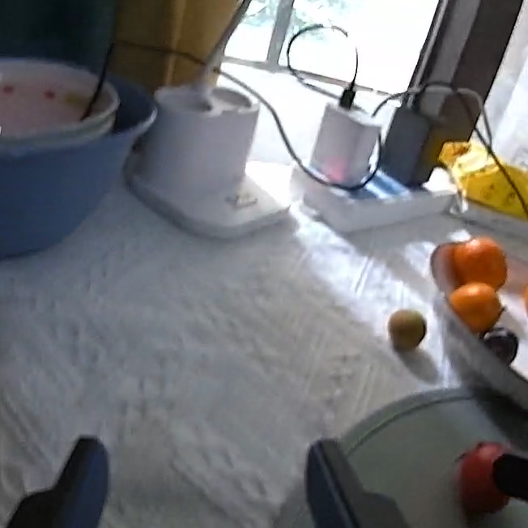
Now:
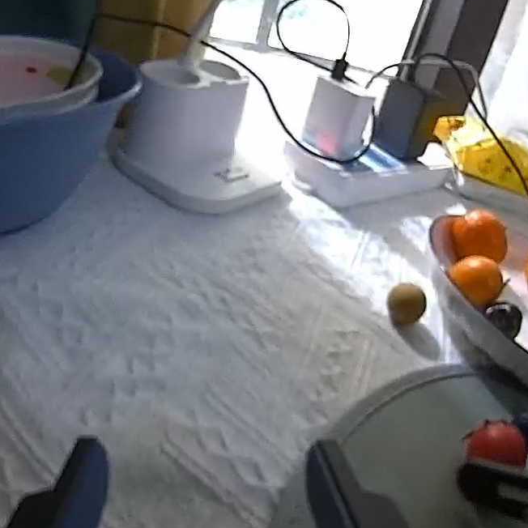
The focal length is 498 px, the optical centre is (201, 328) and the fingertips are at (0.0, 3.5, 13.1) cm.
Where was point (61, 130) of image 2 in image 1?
[78, 157]
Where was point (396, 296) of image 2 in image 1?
[397, 321]
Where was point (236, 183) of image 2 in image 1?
[245, 209]
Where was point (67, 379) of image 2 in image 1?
[82, 396]
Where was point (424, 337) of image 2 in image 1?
[424, 361]
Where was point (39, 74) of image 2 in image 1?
[57, 99]
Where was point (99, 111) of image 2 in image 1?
[116, 141]
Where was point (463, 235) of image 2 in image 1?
[463, 262]
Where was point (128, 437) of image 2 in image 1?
[138, 452]
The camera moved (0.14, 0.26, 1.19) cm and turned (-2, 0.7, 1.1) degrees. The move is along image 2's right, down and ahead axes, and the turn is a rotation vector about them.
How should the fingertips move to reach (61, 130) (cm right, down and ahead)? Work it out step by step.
Same point in image 1: (78, 157)
Lens distortion: too large to triangulate
Depth by eye ~ 19.6 cm
Right of the camera ~ -6.1 cm
Down from the camera ~ -8.5 cm
From the fingertips = (right, down, depth) - fingertips = (-6.1, -8.5, 19.6) - (0.0, 3.5, 13.1) = (-6.1, -12.0, 6.5) cm
If I closed now, would that point be between the fingertips? no
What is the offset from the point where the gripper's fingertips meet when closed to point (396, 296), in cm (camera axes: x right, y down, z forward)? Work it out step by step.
Same point in image 1: (397, 321)
Lens distortion: too large to triangulate
Depth by eye ~ 25.7 cm
Right of the camera ~ 10.6 cm
Down from the camera ~ -1.8 cm
From the fingertips = (right, down, depth) - fingertips = (10.6, -1.8, 25.7) - (0.0, 3.5, 13.1) = (10.6, -5.3, 12.6) cm
If I closed now, would that point be between the fingertips? no
